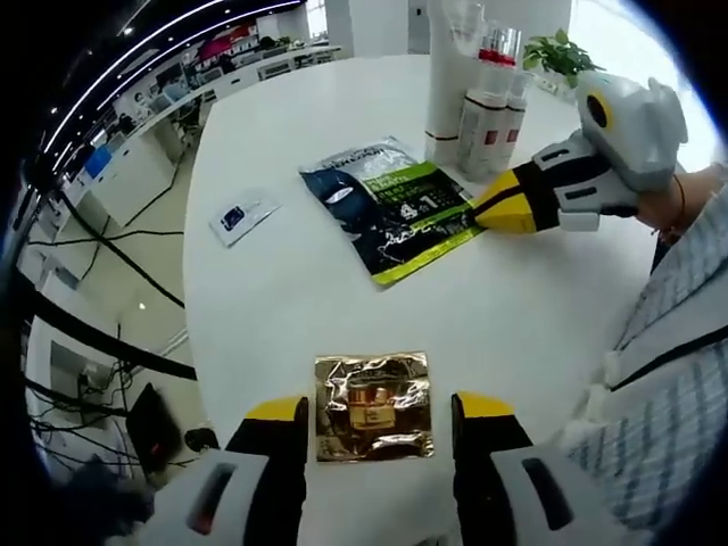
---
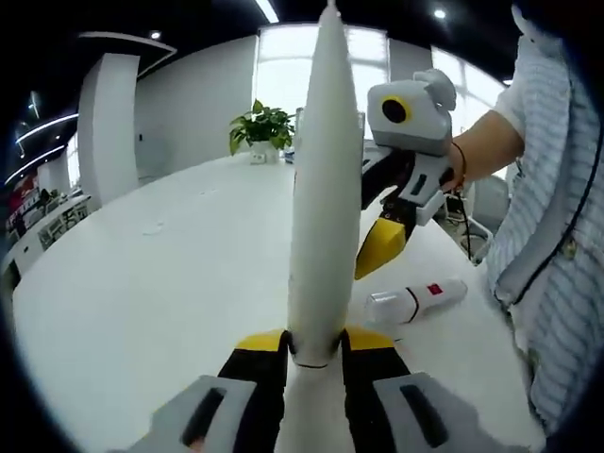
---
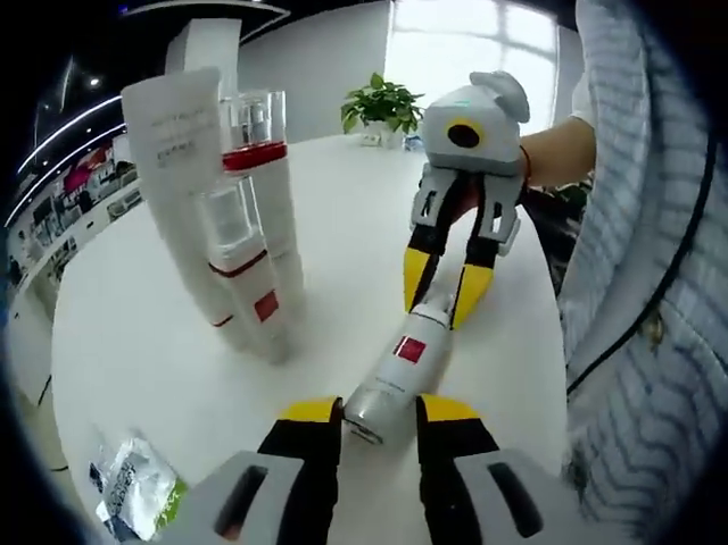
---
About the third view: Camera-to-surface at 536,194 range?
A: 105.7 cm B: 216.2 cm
A

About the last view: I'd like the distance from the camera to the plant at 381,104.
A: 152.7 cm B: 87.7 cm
B

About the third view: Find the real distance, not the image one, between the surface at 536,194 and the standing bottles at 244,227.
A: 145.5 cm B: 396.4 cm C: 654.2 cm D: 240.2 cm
A

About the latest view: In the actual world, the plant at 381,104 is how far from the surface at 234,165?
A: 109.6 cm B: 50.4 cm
A

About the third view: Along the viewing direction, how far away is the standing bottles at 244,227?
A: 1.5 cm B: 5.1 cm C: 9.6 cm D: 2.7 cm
C

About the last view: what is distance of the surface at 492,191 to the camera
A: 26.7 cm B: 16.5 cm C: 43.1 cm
B

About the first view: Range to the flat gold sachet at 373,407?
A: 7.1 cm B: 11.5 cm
B

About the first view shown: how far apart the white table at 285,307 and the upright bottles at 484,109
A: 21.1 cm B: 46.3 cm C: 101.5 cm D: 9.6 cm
A

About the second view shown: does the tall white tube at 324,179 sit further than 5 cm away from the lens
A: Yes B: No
A

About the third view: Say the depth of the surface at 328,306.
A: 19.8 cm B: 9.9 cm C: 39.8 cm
A

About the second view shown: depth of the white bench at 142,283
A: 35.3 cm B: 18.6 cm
B

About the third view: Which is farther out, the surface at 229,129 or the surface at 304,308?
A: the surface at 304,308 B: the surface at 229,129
A

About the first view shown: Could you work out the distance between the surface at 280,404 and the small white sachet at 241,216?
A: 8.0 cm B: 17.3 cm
B

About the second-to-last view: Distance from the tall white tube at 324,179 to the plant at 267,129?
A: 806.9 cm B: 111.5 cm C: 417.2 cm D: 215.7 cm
B

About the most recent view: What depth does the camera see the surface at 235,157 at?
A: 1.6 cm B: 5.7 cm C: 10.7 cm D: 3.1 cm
C

